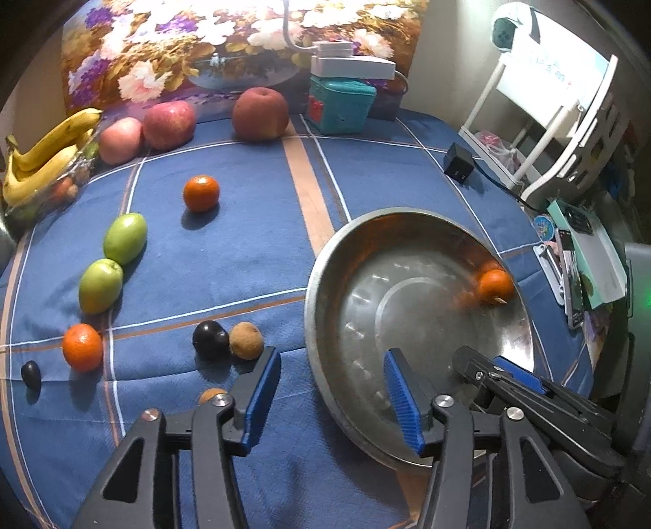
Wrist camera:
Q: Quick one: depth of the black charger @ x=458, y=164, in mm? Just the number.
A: 307
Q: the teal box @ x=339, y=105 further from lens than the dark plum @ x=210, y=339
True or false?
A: true
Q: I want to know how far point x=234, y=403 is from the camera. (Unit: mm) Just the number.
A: 74
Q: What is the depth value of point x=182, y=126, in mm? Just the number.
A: 227
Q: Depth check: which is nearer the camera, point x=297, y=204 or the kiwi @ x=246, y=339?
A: kiwi @ x=246, y=339
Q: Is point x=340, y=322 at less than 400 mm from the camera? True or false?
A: true
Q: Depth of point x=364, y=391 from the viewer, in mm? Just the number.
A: 171
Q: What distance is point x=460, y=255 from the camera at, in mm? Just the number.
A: 238
